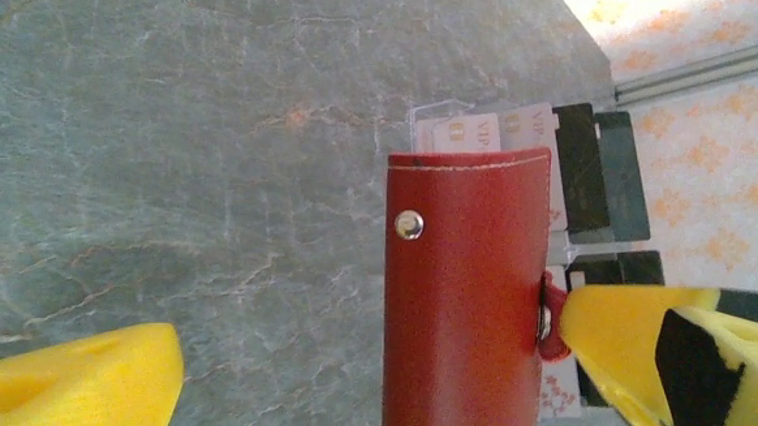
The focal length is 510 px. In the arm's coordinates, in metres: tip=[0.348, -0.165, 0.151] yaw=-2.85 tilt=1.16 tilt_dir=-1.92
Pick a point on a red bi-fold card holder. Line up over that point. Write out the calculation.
Red bi-fold card holder: pixel (466, 219)
Where the gripper would land: (85, 341)
Gap right in the image ≈ 0.022 m
Gap up in the image ≈ 0.026 m
Image right, in the arm's axes = (cos(yaw), sin(yaw)) = (cos(-2.85), sin(-2.85)) = (-0.958, -0.287)
Image up, in the arm's axes = (-sin(yaw), cos(yaw)) = (0.287, -0.958)
Move = gap right * image right + gap up * image up = 0.022 * (-0.958, -0.287) + 0.026 * (0.287, -0.958) = (-0.014, -0.031) m
Target = tip + move = (0.348, -0.165) + (-0.014, -0.031) = (0.334, -0.196) m
Length of the move = sqrt((-0.014)^2 + (-0.031)^2) = 0.034 m
Lined up to begin with (within 0.02 m)? 0.034 >= 0.02, so no
